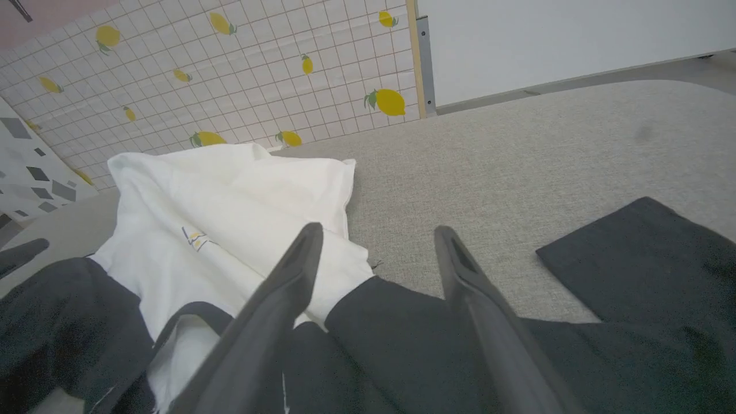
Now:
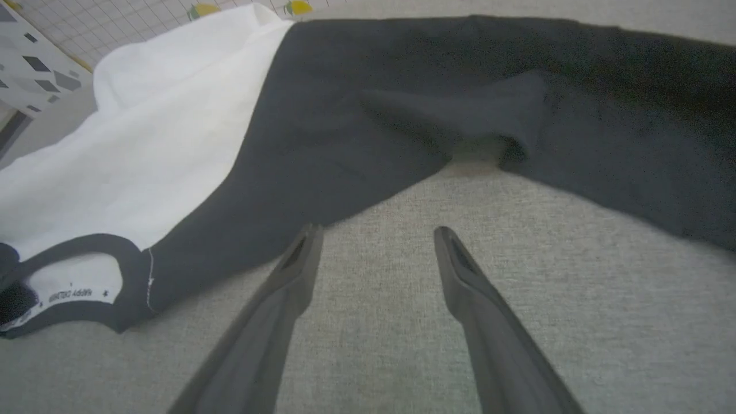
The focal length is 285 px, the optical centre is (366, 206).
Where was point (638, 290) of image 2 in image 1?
hidden
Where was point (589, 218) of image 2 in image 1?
hidden
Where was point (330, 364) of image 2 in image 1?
out of view
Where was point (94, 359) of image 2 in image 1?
out of view
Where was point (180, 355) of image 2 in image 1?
out of view
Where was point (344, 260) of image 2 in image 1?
hidden
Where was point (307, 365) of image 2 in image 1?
out of view
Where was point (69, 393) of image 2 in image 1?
out of view
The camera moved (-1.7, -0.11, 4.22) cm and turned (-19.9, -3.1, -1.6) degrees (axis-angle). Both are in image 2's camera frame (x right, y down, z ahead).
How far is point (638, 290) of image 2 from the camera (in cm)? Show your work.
In image 1: hidden, so can't triangulate
Depth ≈ 11.3 cm
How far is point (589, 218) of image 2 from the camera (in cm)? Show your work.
In image 1: hidden, so can't triangulate
Depth ≈ 13.1 cm
